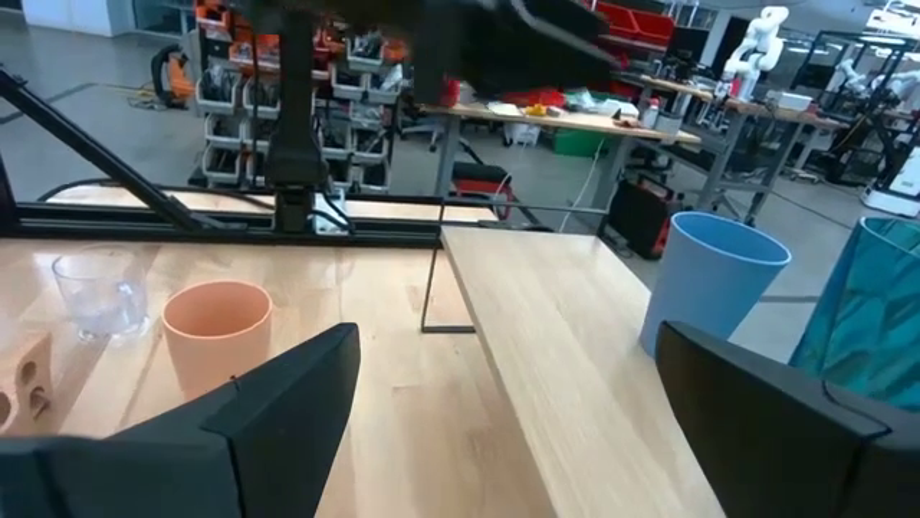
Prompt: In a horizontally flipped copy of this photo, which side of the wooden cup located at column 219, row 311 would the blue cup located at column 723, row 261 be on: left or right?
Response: left

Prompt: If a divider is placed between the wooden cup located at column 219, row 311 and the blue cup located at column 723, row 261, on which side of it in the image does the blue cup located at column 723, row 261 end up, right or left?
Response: right

